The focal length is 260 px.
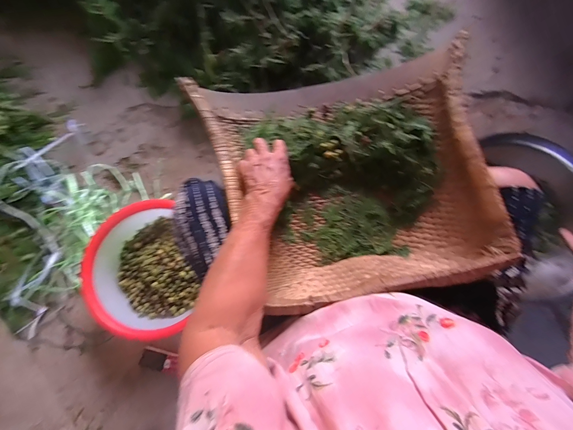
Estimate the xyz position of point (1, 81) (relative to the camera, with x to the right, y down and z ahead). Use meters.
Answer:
(-0.965, -0.452, 0.866)

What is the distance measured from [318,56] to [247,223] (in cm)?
74.1

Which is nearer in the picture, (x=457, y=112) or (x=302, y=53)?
(x=457, y=112)

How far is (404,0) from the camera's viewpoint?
3.049 ft

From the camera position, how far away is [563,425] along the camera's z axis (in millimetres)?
184

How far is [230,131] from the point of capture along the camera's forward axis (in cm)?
48.8

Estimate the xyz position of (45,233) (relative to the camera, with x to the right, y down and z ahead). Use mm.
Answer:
(-747, 59, 794)

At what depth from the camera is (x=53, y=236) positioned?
2.610 feet

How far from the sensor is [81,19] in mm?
868

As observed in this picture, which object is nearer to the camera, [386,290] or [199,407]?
[199,407]

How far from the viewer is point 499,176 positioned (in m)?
0.428

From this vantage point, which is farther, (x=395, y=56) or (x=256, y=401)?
(x=395, y=56)

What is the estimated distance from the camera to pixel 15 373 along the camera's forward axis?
2.208 feet

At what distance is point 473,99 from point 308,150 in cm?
79.4

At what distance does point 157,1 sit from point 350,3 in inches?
25.18

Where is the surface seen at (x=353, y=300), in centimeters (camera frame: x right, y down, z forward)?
(8.7, 11.1, 33.2)

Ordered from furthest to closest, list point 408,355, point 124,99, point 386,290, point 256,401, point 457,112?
point 124,99
point 457,112
point 386,290
point 408,355
point 256,401

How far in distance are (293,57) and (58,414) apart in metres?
1.246

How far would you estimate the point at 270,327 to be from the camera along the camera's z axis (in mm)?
385

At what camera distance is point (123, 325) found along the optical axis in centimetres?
66.4

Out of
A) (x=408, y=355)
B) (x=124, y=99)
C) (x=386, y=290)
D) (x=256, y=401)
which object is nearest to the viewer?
(x=256, y=401)

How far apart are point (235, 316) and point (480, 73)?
1206mm

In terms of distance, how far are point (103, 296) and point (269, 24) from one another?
36.31 inches
